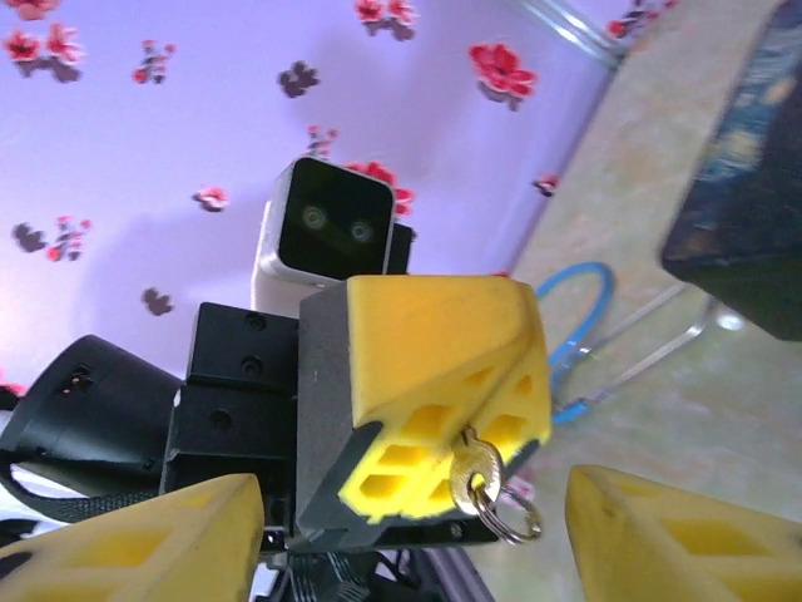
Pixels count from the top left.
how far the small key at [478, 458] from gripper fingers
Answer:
around 0.7 inches
